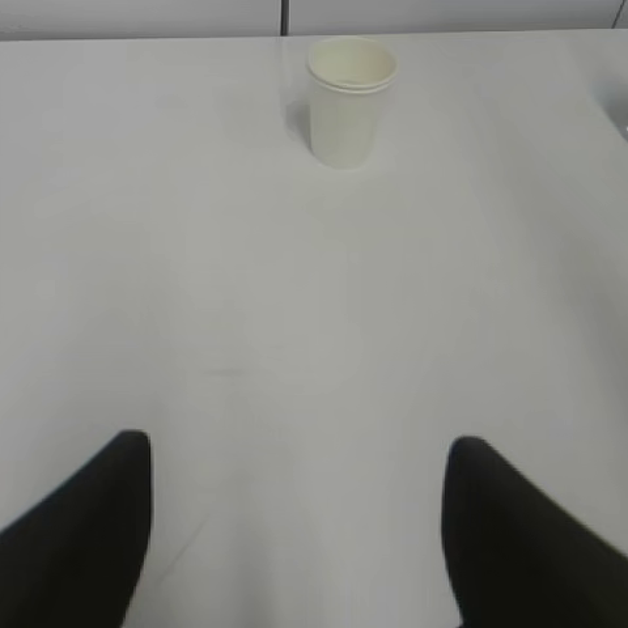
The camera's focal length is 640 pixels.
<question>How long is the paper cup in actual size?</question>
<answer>4.1 inches</answer>
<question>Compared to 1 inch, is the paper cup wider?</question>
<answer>Yep</answer>
